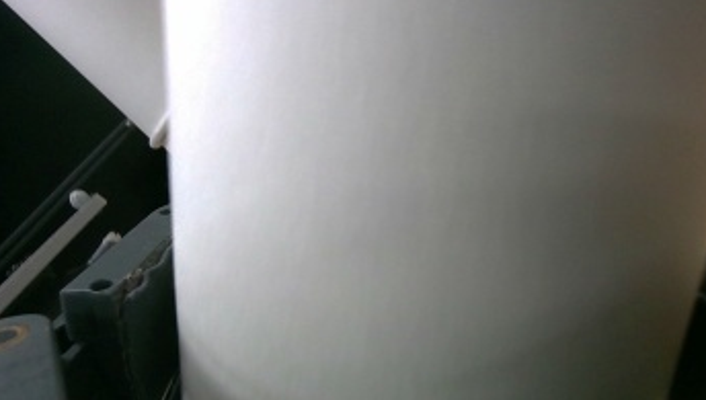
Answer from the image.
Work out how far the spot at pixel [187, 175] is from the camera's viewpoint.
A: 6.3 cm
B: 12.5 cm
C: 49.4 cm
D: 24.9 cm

A

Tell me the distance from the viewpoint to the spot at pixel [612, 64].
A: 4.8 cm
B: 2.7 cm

A

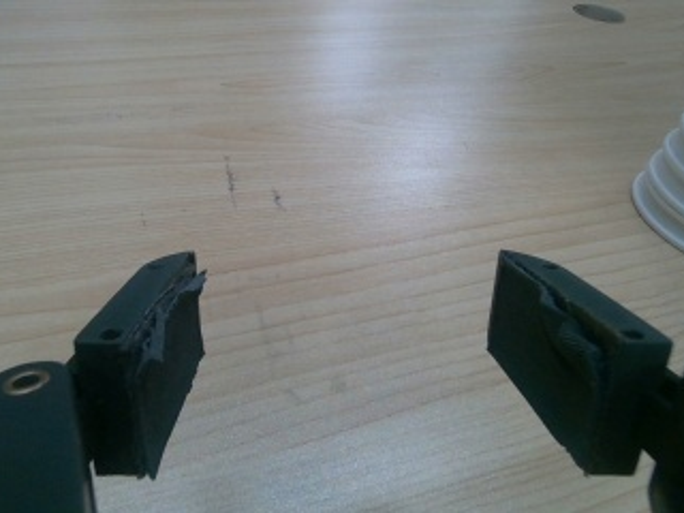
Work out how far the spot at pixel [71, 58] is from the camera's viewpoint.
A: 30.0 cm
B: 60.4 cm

A

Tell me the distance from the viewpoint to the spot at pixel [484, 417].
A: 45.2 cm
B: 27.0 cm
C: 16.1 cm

C

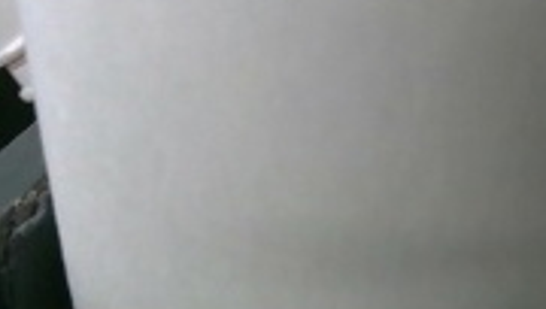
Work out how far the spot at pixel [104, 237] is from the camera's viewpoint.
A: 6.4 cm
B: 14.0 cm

A

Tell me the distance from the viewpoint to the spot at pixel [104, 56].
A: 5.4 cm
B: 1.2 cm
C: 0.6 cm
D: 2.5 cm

A

